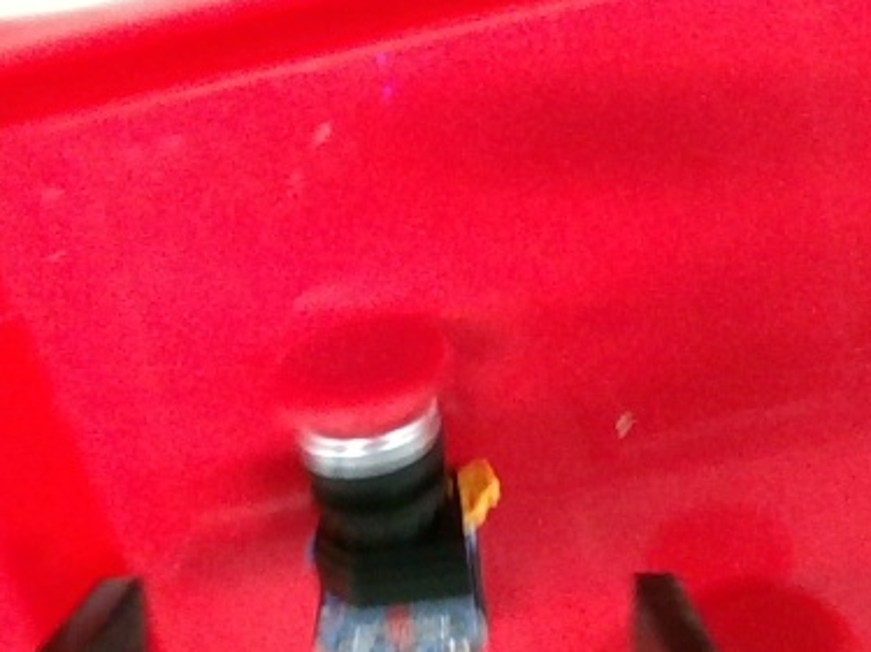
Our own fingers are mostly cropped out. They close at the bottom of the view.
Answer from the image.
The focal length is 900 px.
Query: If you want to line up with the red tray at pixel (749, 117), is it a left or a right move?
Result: right
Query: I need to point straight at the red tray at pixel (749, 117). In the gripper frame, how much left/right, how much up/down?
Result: right 7.2 cm; up 9.8 cm
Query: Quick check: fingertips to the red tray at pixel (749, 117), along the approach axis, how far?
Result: 2.8 cm
